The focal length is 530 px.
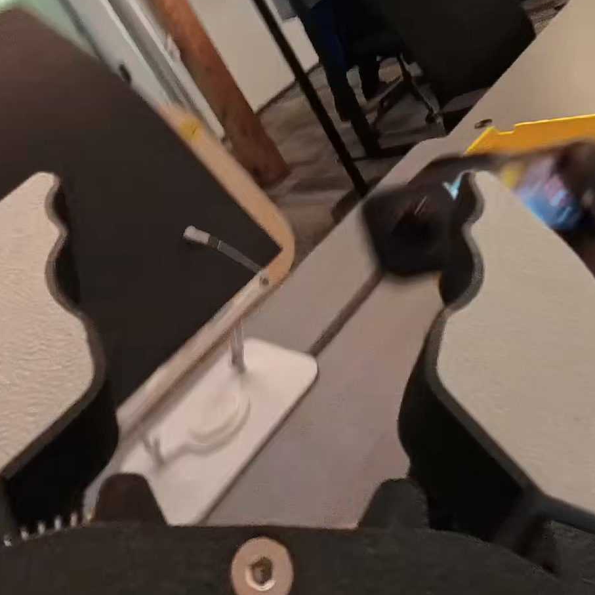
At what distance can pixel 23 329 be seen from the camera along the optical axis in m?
0.079

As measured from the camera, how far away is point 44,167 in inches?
18.95

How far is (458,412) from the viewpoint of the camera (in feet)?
0.241

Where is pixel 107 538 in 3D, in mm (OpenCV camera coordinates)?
(-19, 23, 56)

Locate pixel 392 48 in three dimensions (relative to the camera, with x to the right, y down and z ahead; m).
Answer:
(0.524, -1.427, 2.810)

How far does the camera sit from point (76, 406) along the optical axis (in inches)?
2.78

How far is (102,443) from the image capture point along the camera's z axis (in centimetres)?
7.7

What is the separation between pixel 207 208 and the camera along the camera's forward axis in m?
0.535

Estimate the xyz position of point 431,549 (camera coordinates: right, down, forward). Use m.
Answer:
(0.012, 0.023, 0.057)

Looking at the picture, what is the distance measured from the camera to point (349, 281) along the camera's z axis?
0.729m

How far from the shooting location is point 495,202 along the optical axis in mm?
113

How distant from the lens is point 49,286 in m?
0.086
